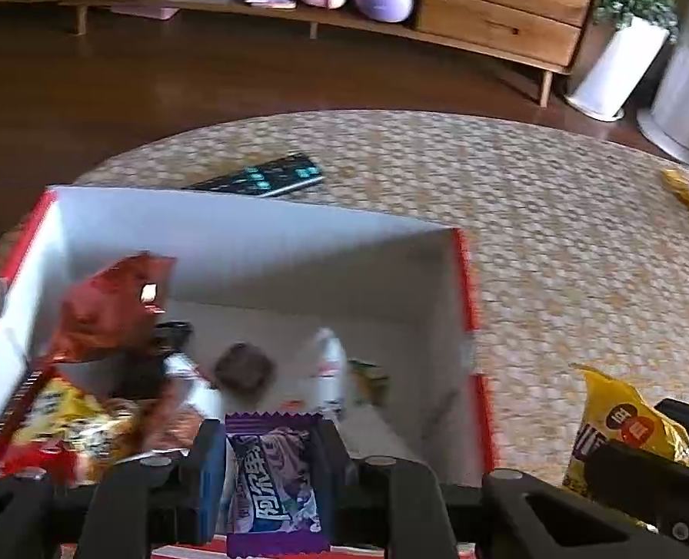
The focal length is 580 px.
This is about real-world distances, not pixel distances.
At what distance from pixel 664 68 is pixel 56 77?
6.809ft

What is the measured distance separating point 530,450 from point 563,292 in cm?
17.5

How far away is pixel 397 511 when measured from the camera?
7.8cm

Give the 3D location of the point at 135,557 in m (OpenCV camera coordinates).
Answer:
(-0.025, 0.034, 0.062)

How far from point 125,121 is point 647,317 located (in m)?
1.370

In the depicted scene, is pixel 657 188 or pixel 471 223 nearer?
pixel 471 223

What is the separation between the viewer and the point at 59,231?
0.372 meters

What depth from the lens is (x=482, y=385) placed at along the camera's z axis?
0.974ft

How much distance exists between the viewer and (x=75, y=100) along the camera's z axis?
4.864ft

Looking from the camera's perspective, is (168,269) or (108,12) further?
(108,12)

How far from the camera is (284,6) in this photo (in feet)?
5.311

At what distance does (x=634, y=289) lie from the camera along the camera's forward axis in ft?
1.753

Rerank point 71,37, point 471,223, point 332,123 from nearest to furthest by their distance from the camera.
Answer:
1. point 471,223
2. point 332,123
3. point 71,37

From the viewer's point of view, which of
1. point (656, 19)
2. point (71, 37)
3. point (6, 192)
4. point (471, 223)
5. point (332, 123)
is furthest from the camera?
point (71, 37)

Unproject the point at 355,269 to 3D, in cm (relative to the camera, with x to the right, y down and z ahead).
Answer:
(0.8, -0.7, 40.7)

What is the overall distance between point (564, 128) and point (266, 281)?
1.599 metres

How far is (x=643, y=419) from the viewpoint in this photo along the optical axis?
144 millimetres

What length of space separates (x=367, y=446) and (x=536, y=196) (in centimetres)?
39.6

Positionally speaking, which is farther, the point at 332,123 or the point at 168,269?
the point at 332,123

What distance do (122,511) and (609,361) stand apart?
0.477m

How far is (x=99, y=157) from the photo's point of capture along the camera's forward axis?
134.1 centimetres

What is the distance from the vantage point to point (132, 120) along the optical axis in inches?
57.10

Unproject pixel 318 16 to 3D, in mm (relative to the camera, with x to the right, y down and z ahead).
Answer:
(-60, -806, 1637)
